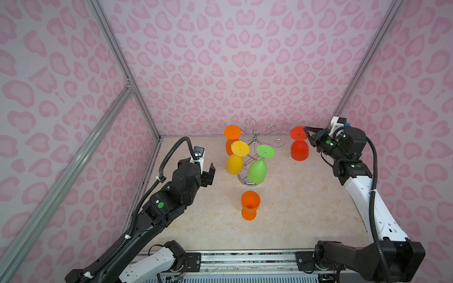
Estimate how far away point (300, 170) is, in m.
1.049
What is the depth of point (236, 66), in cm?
91.3
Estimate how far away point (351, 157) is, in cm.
56.2
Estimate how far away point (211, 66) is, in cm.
91.0
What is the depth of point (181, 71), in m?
0.924
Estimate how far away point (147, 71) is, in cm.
91.9
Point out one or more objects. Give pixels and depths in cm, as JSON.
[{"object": "orange plastic wine glass", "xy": [250, 198], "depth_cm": 77.6}]
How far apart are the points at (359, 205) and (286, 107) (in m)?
0.740
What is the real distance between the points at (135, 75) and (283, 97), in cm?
82.9
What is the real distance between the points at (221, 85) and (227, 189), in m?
0.580
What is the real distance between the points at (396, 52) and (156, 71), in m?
1.097
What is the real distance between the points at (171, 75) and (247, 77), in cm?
40.2
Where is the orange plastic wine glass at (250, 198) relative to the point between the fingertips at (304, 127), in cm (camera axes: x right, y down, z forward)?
-22.2, 30.7, 4.4
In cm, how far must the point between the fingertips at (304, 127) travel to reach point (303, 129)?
0.7
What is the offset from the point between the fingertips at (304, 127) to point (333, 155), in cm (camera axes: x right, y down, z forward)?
5.3, 10.9, -11.9
